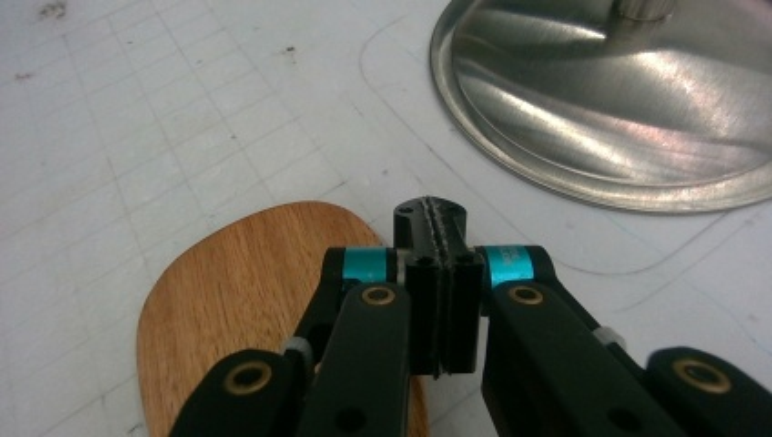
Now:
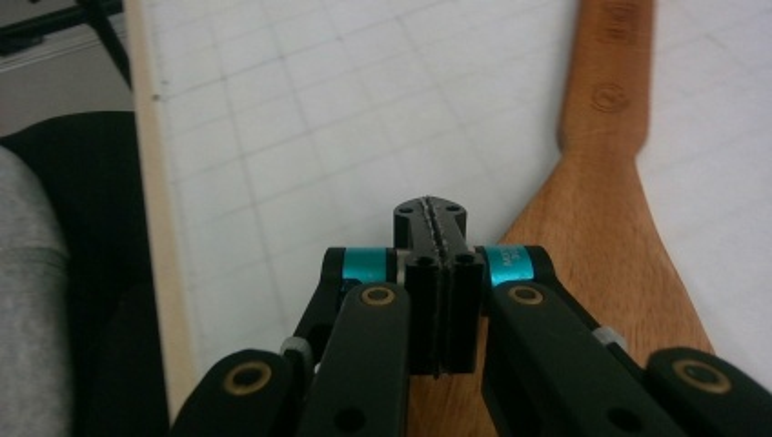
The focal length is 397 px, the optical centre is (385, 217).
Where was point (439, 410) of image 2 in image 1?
moved
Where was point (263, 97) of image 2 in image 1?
out of view
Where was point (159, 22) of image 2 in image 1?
out of view
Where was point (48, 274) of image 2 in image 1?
out of view
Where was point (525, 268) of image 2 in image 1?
on the gripper
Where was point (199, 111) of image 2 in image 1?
out of view
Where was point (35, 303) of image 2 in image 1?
out of view
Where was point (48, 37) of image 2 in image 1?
out of view
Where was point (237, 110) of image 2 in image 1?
out of view
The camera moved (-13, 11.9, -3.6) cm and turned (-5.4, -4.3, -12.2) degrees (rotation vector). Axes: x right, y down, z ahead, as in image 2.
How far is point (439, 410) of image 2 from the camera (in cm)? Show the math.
Same point in image 1: it moved, so can't triangulate
Depth: about 8.2 cm
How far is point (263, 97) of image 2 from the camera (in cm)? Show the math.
Same point in image 1: out of view, so can't triangulate
Depth: about 14.5 cm
